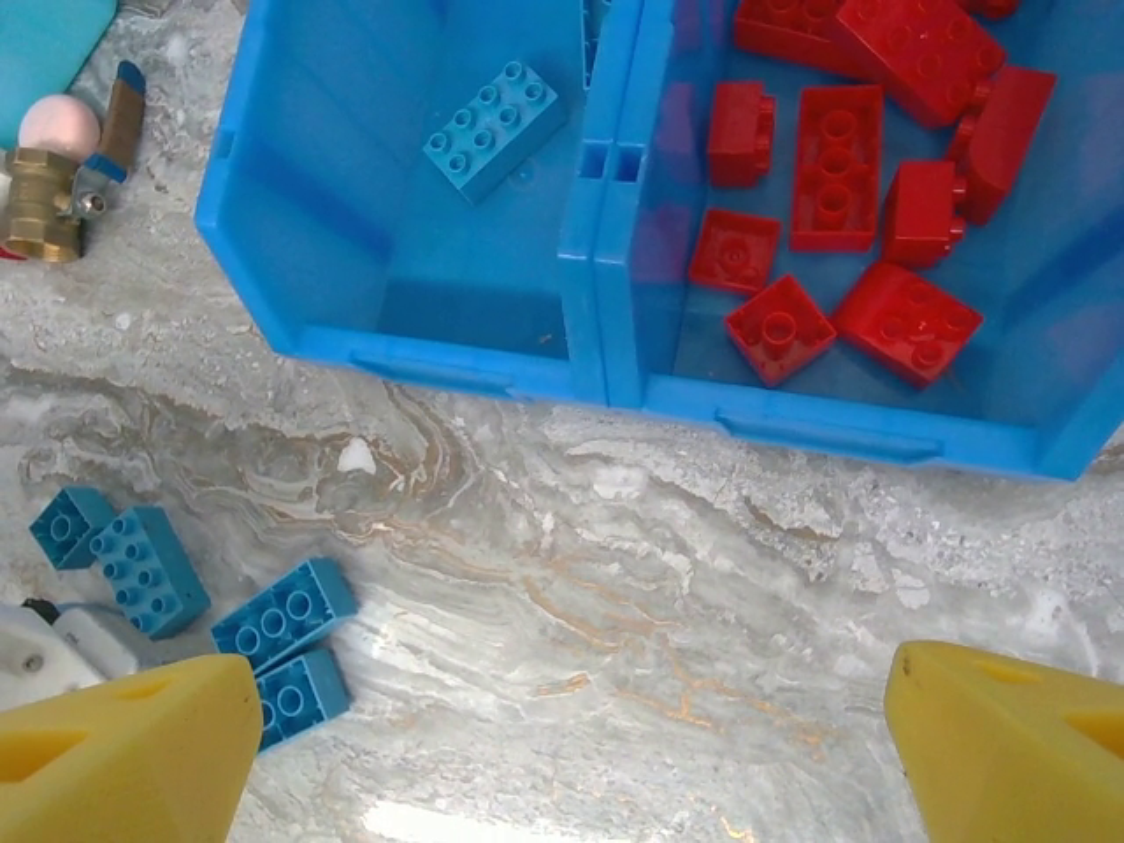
**Question:** What width must the gripper clear to close on the blue lego at x=494, y=123?
**Answer:** I'd put it at 0.037 meters.

**Question:** What's the end-to-end length of the blue lego at x=494, y=123?
**Answer:** I'd say 0.064 meters.

**Question:** Distance from camera: which is greater, the blue lego at x=494, y=123 or the bin at x=441, y=360?
**Answer:** It would be the blue lego.

**Question:** how far apart the blue lego at x=494, y=123 and the bin at x=441, y=360
**Answer:** 0.128 meters or so.

